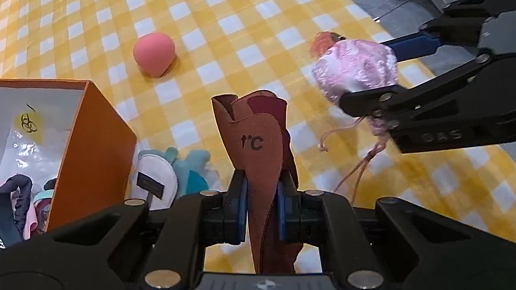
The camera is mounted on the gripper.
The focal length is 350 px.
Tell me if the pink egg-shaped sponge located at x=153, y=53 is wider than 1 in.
yes

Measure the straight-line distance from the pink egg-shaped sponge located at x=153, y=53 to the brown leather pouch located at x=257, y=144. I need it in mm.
roughly 293 mm

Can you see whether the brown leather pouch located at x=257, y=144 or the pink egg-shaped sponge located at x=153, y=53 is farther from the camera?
the pink egg-shaped sponge

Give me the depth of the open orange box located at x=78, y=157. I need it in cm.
roughly 26.1 cm

